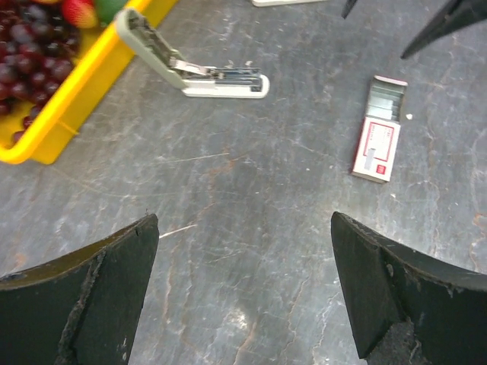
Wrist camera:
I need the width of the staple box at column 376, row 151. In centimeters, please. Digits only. 4.0
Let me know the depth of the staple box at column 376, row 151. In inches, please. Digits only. 12.8
